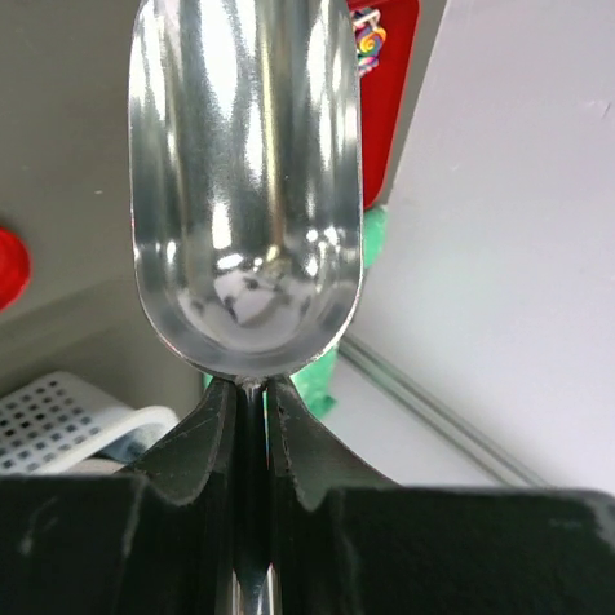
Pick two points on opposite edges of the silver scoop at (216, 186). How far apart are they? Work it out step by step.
Real size: about 5.6 cm
Edge pixels: (132, 186), (359, 186)
Size in the image = 359 - 132 = 227 px
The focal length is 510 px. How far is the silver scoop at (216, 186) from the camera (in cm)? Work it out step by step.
Depth = focal length * real size / size in the image = 510 * 5.6 / 227 = 12.6 cm
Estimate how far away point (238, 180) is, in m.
0.119
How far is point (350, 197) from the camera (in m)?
0.124
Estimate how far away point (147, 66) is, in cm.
11.9
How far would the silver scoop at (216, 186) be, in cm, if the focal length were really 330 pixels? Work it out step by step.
Depth = focal length * real size / size in the image = 330 * 5.6 / 227 = 8.1 cm
